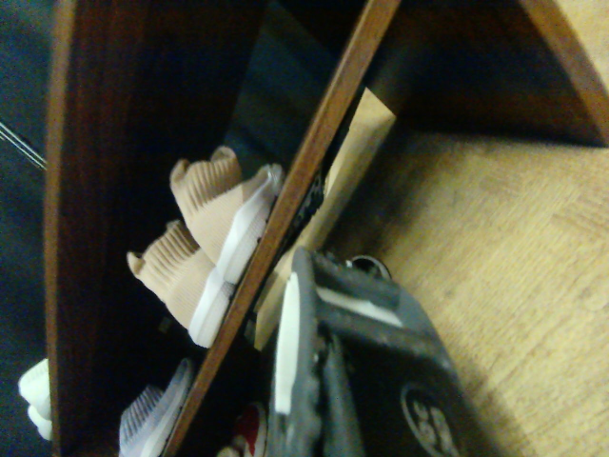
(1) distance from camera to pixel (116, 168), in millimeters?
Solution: 203 millimeters
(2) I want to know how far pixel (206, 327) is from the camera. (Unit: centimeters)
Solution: 17.1 centimeters
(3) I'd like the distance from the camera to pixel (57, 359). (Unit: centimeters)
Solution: 22.5 centimeters
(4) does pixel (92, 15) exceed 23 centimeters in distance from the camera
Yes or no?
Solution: no
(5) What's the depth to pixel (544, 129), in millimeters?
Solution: 151 millimeters
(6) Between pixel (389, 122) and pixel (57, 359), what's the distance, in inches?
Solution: 16.3 inches
